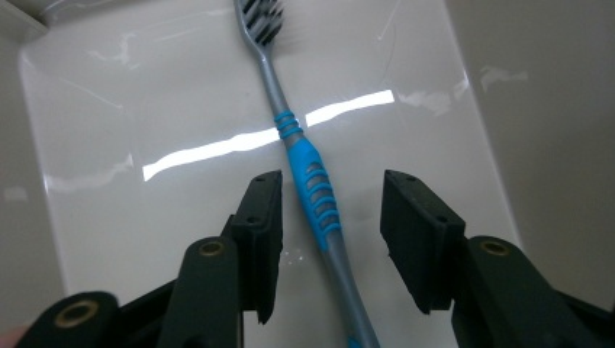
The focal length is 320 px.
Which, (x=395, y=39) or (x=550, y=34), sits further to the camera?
(x=395, y=39)

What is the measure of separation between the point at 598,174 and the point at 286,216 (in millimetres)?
96

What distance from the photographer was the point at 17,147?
116 millimetres

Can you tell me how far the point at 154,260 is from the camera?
12.1 centimetres

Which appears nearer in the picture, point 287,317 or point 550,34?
point 550,34

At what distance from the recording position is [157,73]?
4.95 inches

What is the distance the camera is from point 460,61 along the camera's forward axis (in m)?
0.126

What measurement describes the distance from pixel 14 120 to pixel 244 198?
0.341 feet

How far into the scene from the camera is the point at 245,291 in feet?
0.234

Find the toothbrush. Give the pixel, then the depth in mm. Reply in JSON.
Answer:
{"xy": [308, 168], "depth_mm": 102}

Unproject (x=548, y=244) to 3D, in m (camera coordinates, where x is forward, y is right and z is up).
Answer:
(0.109, 0.084, -0.024)

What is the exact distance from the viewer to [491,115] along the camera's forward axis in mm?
119

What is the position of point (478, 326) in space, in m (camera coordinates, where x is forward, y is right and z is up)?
(0.059, 0.032, -0.029)

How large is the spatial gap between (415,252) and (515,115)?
6.8 centimetres

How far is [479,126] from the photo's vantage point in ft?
0.409

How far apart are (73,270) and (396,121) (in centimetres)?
13.8

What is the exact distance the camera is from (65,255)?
120 millimetres
